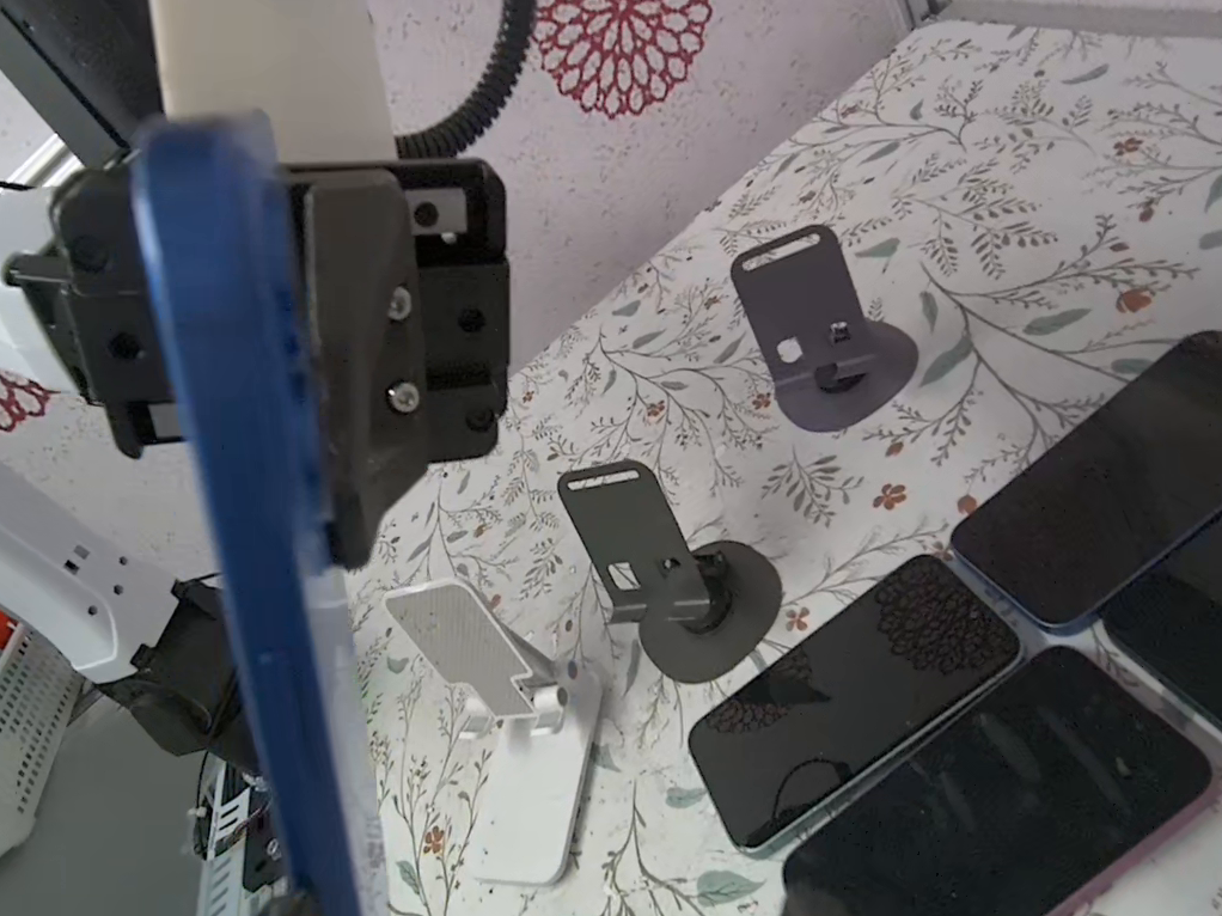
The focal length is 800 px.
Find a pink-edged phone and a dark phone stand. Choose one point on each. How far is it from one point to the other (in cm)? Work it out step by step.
Pink-edged phone: pixel (1056, 783), depth ~ 29.1 cm
Dark phone stand: pixel (617, 519), depth ~ 39.6 cm
Offset across the image ~ 17.3 cm
Depth offset = 39.6 - 29.1 = 10.5 cm
Total distance = sqrt(offset across the image**2 + depth offset**2) = sqrt(17.3**2 + 10.5**2) = 20.2 cm
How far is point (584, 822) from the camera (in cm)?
41.3
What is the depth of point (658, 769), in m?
0.41
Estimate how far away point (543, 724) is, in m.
0.42
